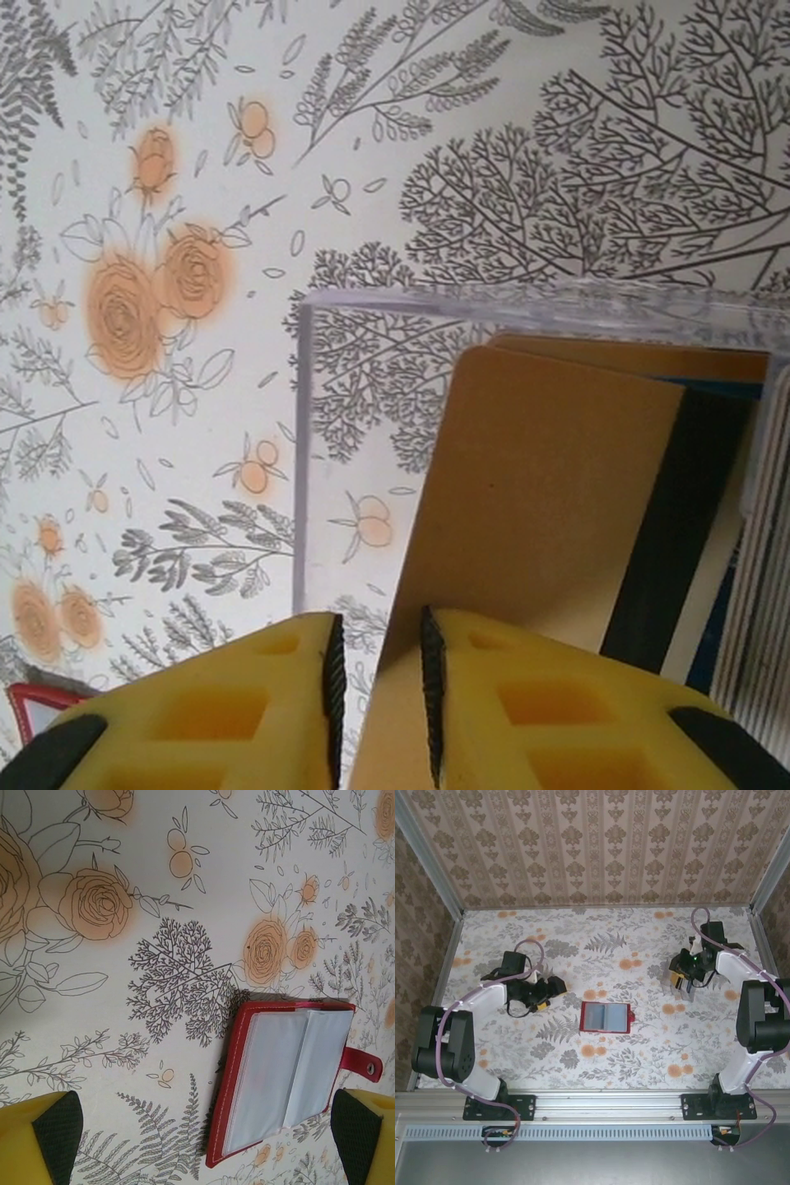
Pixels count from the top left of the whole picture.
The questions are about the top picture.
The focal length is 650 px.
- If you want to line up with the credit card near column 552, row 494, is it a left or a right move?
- Looks like right.
